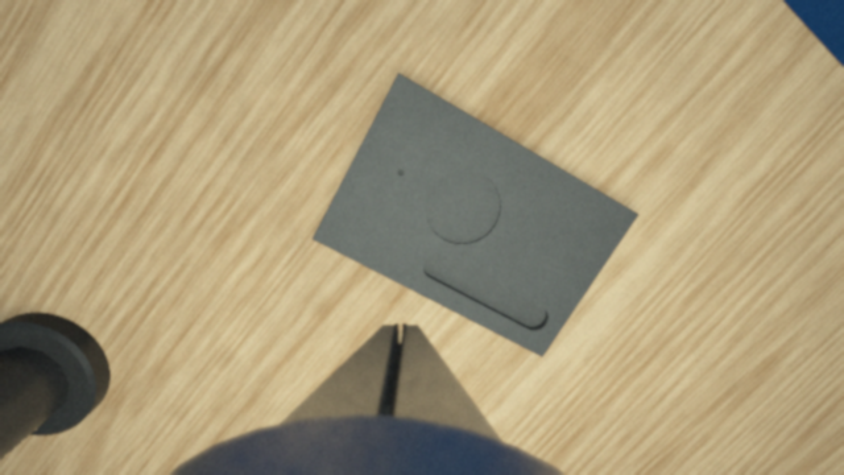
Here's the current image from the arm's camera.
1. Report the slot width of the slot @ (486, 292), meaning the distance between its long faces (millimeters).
19 mm.
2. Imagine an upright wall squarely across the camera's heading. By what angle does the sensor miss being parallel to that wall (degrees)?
75°.
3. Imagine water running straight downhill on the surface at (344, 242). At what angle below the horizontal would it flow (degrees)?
0°.
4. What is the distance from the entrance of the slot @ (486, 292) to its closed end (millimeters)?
7 mm.
